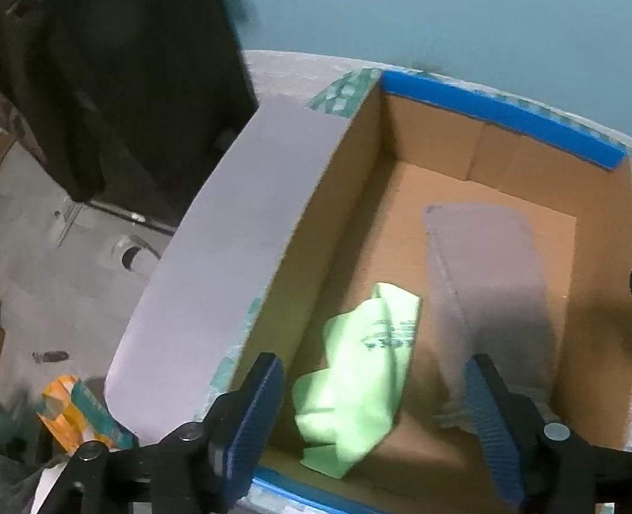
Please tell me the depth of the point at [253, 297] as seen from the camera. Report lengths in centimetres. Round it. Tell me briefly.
It's about 32 cm away.
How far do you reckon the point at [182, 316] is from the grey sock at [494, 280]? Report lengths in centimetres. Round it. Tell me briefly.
It's about 27 cm.
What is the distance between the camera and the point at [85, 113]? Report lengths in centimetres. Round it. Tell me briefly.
Its depth is about 58 cm.
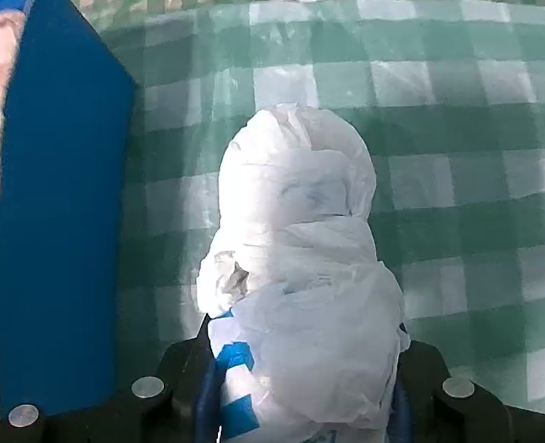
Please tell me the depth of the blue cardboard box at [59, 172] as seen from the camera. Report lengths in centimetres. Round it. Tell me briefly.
It's about 16 cm away.
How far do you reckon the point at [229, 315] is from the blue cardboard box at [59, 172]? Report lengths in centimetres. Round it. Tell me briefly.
It's about 12 cm.
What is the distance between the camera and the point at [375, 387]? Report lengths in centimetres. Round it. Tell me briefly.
Its depth is about 8 cm.
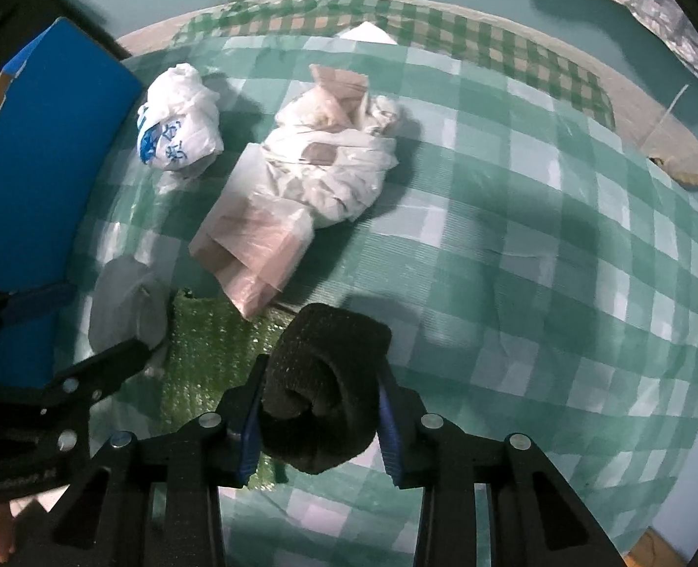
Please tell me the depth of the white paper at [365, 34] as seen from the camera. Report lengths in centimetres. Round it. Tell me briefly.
It's about 16 cm away.
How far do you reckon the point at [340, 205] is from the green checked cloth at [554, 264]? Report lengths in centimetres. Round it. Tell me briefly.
It's about 12 cm.
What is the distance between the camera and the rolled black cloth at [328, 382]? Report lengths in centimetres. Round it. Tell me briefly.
Its depth is about 9 cm.
